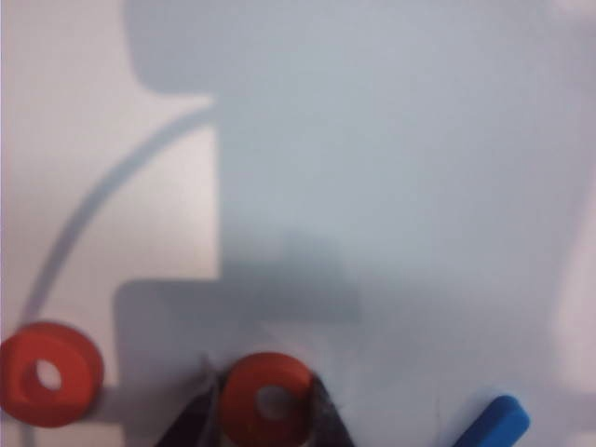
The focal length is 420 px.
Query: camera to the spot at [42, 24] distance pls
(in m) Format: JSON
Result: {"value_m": 0.083}
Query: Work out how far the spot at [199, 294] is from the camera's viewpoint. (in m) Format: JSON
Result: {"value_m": 0.096}
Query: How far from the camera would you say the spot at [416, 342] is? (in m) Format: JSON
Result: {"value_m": 0.098}
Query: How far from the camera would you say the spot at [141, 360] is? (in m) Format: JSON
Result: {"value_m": 0.100}
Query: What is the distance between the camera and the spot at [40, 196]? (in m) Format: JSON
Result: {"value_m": 0.091}
